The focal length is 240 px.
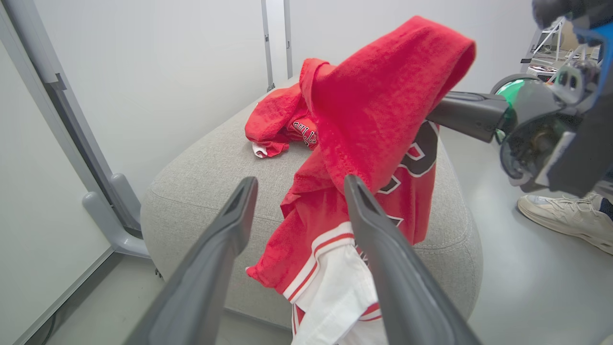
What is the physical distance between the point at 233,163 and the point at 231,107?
2.457ft

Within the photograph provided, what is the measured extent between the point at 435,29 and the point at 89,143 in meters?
0.713

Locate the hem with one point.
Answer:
[334, 288]

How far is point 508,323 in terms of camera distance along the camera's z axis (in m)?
0.477

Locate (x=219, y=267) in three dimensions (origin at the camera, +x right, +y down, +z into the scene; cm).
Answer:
(-2.6, 3.1, 6.9)

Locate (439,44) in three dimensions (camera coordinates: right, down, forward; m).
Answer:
(0.066, -0.060, 0.113)

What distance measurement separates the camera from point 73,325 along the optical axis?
50.7 cm

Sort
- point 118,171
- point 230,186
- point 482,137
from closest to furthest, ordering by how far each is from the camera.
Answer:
1. point 482,137
2. point 230,186
3. point 118,171

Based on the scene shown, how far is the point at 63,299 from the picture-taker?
49.4 centimetres

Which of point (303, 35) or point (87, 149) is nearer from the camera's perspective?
point (87, 149)

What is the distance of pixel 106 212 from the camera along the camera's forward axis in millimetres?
580

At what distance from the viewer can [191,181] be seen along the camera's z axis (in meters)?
0.385

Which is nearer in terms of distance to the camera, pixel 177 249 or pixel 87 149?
pixel 177 249

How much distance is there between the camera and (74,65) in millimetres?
476

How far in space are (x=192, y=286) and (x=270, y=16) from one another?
1.324m

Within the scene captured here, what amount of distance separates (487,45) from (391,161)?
1.297 metres

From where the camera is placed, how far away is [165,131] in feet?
2.441

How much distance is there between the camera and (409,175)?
0.646 feet
